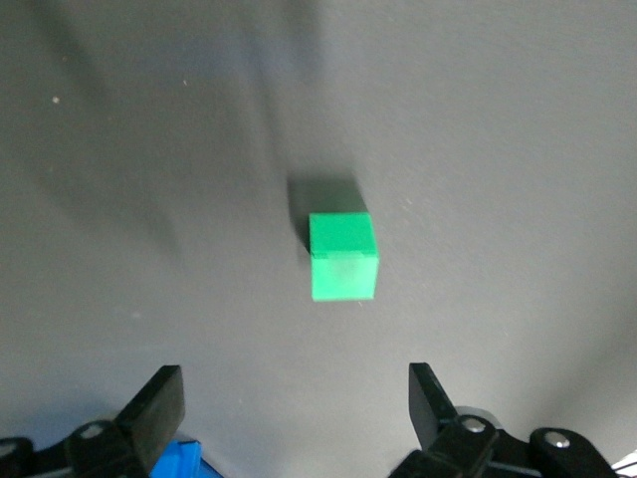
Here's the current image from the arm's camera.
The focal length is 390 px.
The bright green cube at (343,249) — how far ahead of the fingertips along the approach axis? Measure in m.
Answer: Approximately 0.040 meters.
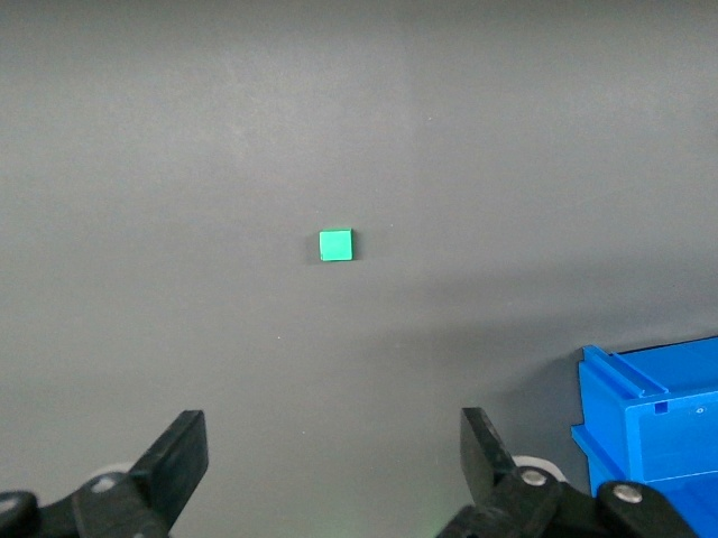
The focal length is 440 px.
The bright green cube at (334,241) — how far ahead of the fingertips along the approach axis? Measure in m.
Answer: Approximately 0.385 meters.
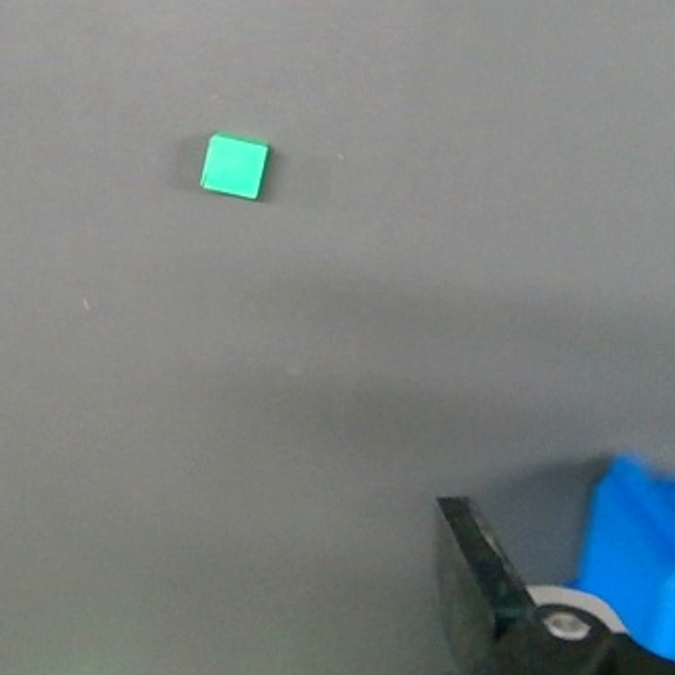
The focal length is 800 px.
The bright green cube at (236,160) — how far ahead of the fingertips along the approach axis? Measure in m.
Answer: Approximately 0.382 meters.
